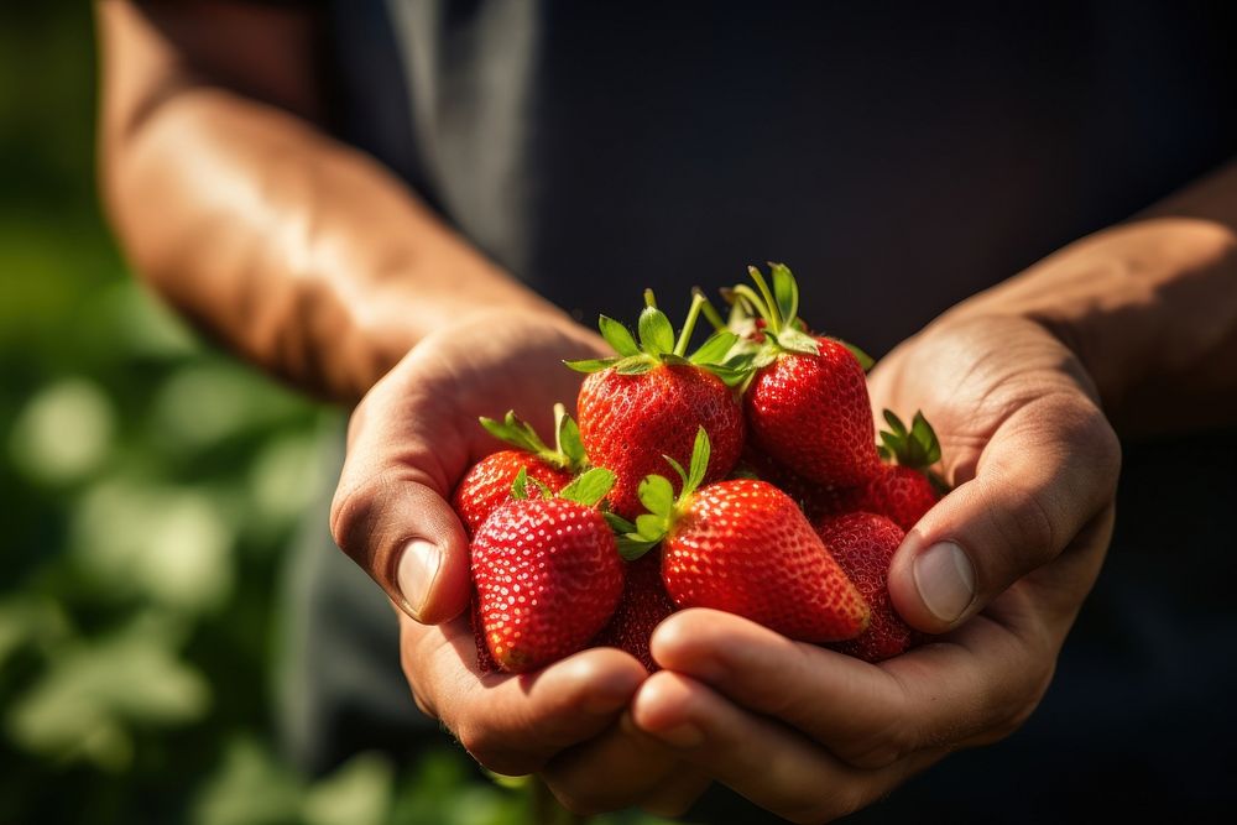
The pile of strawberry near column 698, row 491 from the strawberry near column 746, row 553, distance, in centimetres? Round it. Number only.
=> 3
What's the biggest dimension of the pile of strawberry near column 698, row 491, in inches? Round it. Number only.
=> 4
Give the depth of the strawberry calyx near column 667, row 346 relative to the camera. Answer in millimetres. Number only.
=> 422
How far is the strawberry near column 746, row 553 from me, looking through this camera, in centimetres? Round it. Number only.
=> 39
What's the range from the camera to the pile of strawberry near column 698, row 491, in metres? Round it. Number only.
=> 0.41
